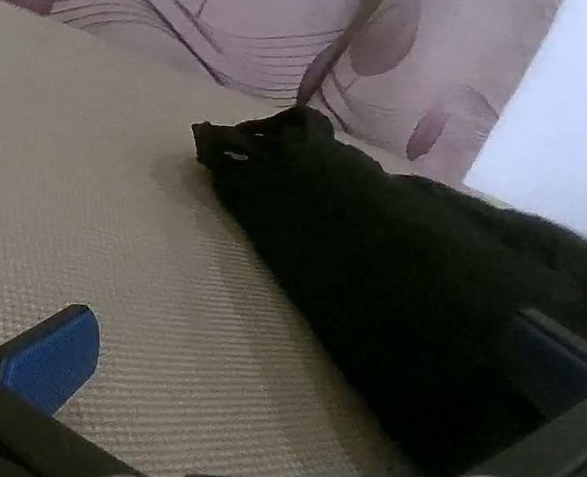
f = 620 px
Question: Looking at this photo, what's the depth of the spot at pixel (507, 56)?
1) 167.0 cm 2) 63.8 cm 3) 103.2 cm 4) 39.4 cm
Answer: 2)

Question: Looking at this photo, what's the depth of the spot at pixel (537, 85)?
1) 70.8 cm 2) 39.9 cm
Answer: 1)

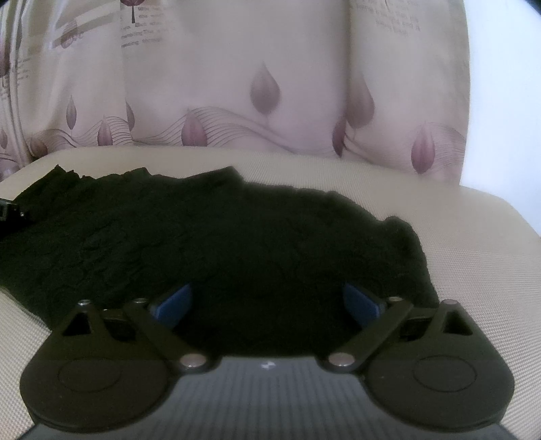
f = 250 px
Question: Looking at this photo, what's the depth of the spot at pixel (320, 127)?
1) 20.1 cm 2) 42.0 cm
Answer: 2)

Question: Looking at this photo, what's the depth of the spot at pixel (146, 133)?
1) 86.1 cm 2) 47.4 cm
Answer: 2)

